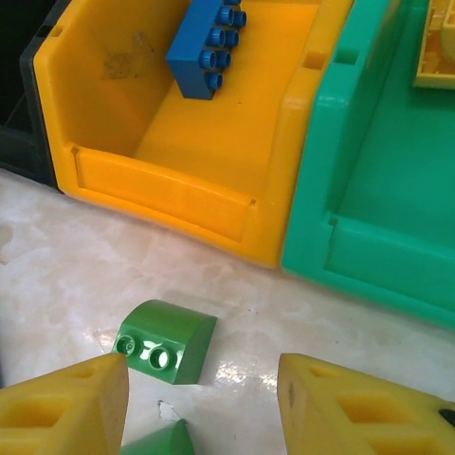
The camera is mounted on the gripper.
(1) What is the depth value of the blue brick seen at (x=204, y=43)?
A: 10 cm
B: 20 cm
C: 41 cm
D: 86 cm
Solution: B
(2) If I'm looking through this camera, how far away is the orange-yellow bin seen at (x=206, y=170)?
A: 35 cm
B: 20 cm
C: 12 cm
Solution: B
(3) Distance and direction, both horizontal and vertical, from the gripper's aim to the blue brick seen at (x=204, y=43)?
A: 0 cm right and 8 cm down
B: 0 cm right and 8 cm up
Solution: B
